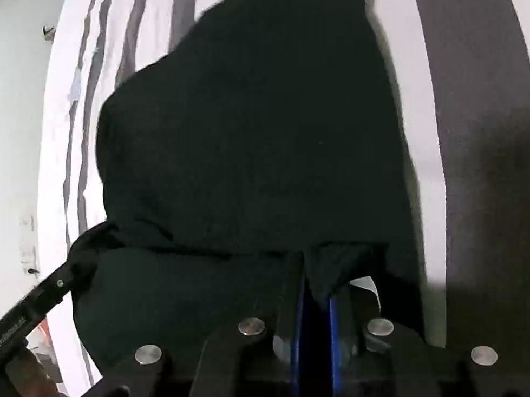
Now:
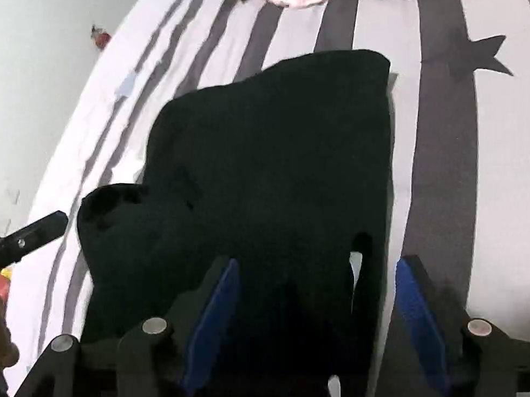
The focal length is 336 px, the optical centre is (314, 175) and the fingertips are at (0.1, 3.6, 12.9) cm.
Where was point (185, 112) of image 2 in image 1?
[124, 113]
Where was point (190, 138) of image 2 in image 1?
[140, 144]
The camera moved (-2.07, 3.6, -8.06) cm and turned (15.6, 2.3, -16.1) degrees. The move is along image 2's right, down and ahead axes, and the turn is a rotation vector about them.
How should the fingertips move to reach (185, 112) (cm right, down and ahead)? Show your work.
Same point in image 1: (124, 113)
Lens distortion: too large to triangulate
Depth by eye ≈ 31.5 cm
Right of the camera ≈ -12.9 cm
Down from the camera ≈ -6.3 cm
From the fingertips = (right, down, depth) − fingertips = (-12.9, -6.3, 31.5) − (0.1, 3.6, 12.9) = (-13.0, -9.9, 18.6) cm
Would the fingertips close on that exact spot? no
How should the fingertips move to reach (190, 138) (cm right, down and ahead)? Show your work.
Same point in image 1: (140, 144)
Lens distortion: too large to triangulate
Depth by eye ≈ 28.9 cm
Right of the camera ≈ -11.3 cm
Down from the camera ≈ -3.4 cm
From the fingertips = (right, down, depth) − fingertips = (-11.3, -3.4, 28.9) − (0.1, 3.6, 12.9) = (-11.4, -7.0, 16.0) cm
Would the fingertips close on that exact spot? no
